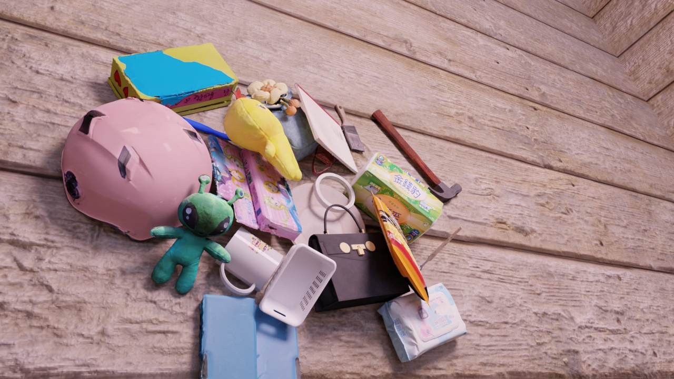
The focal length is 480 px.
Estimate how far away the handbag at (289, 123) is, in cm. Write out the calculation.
Endpoints: (254, 81), (312, 153)
Physical size ~ 19.7 cm
Apparent size = sqrt((312 - 254)**2 + (153 - 81)**2) = 92 px
Distance = focal length * physical size / apparent size = 480 * 19.7 / 92 = 102.8 cm
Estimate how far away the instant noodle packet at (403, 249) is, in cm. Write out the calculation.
Endpoints: (375, 195), (424, 301)
Physical size ~ 22.8 cm
Apparent size = sqrt((424 - 375)**2 + (301 - 195)**2) = 117 px
Distance = focal length * physical size / apparent size = 480 * 22.8 / 117 = 93.5 cm
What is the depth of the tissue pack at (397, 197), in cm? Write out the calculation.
Endpoints: (358, 172), (432, 226)
Physical size ~ 20.4 cm
Apparent size = sqrt((432 - 358)**2 + (226 - 172)**2) = 92 px
Distance = focal length * physical size / apparent size = 480 * 20.4 / 92 = 106.4 cm
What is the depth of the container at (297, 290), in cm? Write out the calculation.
Endpoints: (317, 251), (276, 318)
Physical size ~ 13.3 cm
Apparent size = sqrt((317 - 276)**2 + (318 - 251)**2) = 79 px
Distance = focal length * physical size / apparent size = 480 * 13.3 / 79 = 80.8 cm
